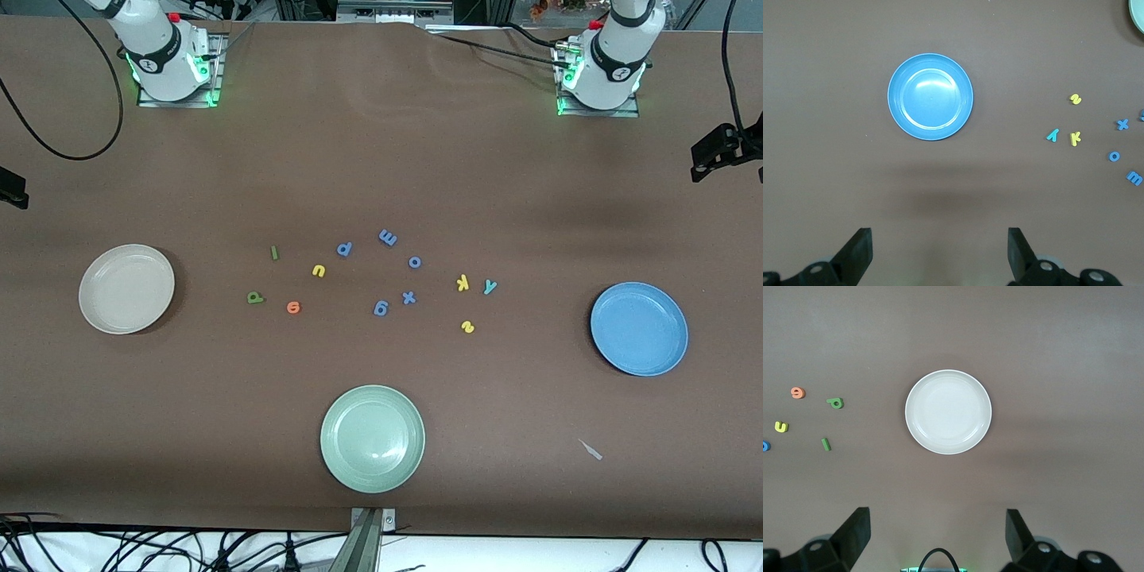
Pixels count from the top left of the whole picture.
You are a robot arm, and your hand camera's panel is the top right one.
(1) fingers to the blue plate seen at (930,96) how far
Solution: Approx. 0.425 m
